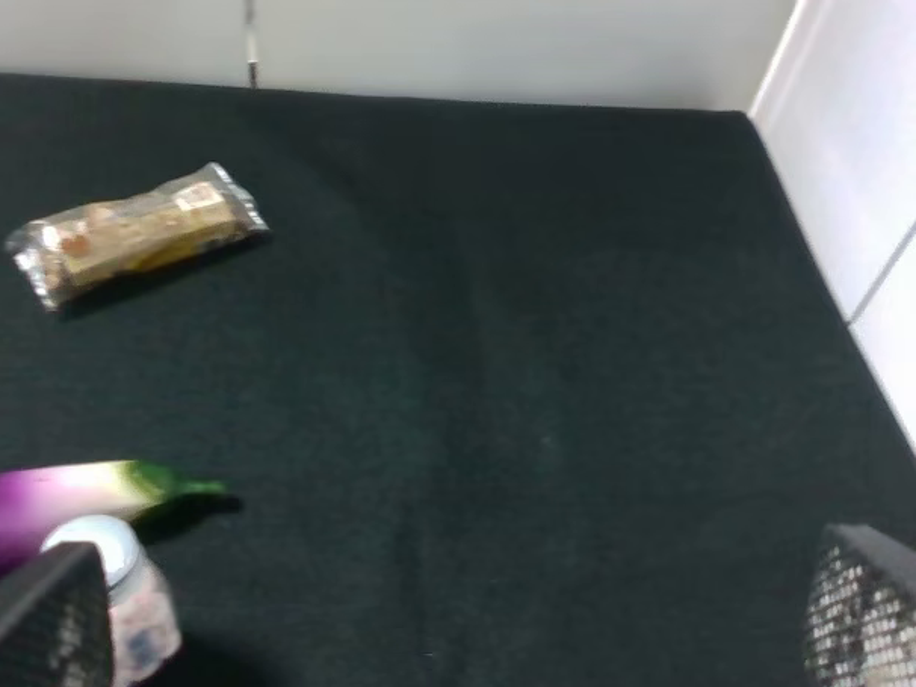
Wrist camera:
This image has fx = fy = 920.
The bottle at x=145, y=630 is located 10.0 inches from the end effector's fingertips.
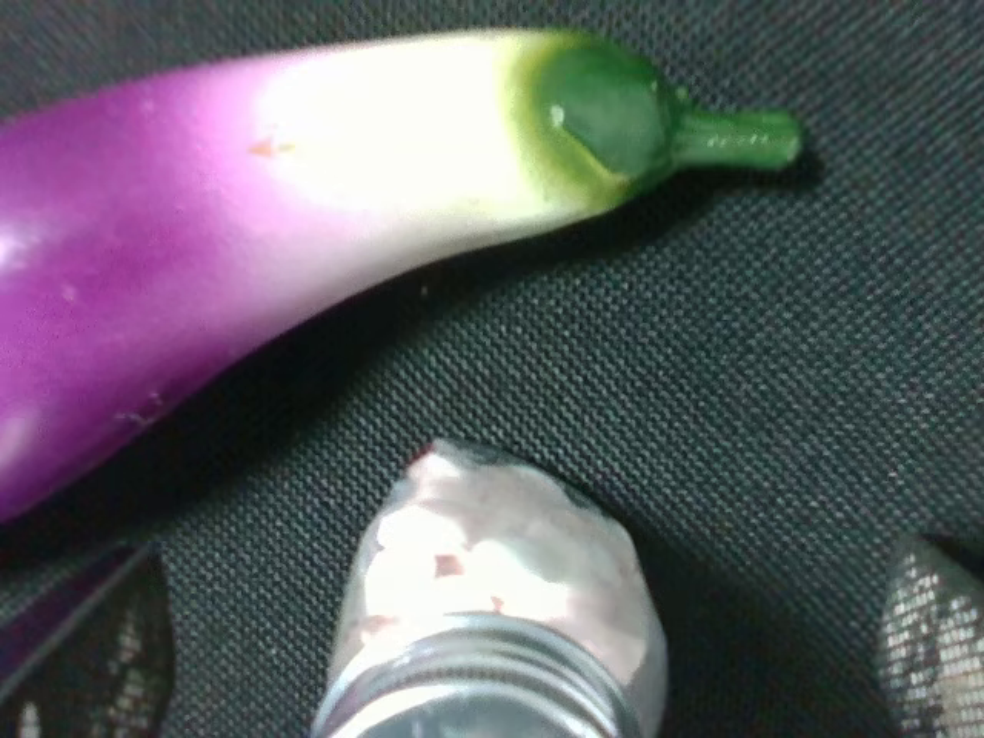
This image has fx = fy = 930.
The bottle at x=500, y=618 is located 1.2 inches from the end effector's fingertips.
